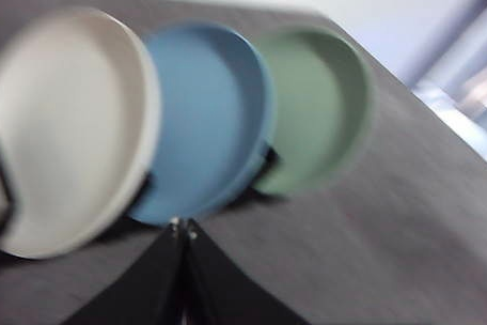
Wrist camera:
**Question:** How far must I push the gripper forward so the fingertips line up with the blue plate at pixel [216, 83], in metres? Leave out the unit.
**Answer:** 0.327

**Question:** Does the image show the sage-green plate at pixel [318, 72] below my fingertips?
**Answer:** no

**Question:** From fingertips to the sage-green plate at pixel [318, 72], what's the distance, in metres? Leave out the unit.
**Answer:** 0.446

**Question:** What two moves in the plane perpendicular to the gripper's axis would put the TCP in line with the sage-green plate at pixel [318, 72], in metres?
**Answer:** right 0.151; down 0.049

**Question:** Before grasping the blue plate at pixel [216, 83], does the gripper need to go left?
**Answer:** no

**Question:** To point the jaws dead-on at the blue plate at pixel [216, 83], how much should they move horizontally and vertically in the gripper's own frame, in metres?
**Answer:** right 0.031; down 0.040

